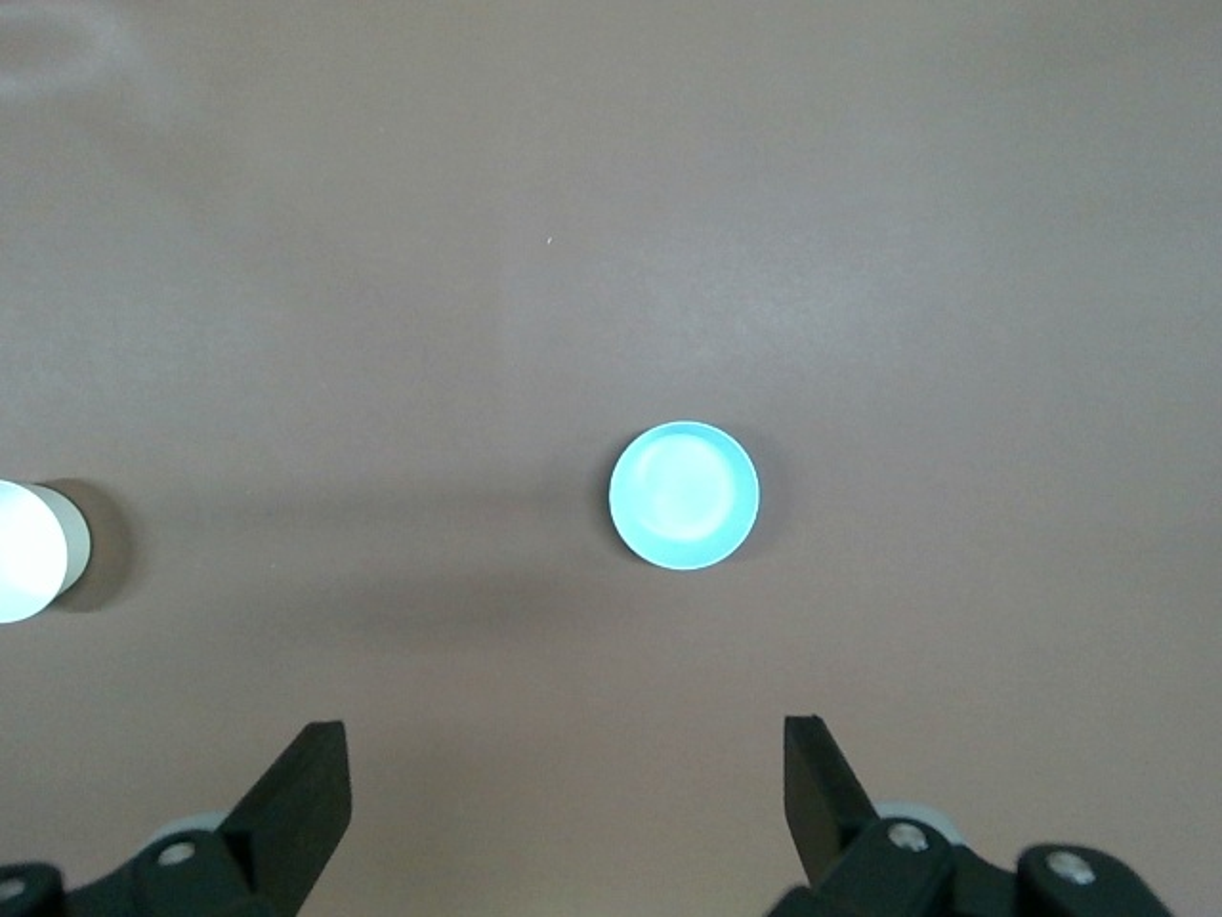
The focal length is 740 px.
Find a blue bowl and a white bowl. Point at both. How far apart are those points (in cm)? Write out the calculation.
Blue bowl: at (684, 495), depth ≈ 62.9 cm
White bowl: at (23, 551), depth ≈ 59.1 cm
Difference in the image plane ≈ 53.8 cm
Depth difference = 62.9 - 59.1 = 3.8 cm
Distance = sqrt(difference in the image plane^2 + depth difference^2) = sqrt(53.8^2 + 3.8^2) = 53.9 cm
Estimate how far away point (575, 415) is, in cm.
63.2
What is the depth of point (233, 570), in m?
0.653
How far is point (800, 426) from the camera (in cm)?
63.0
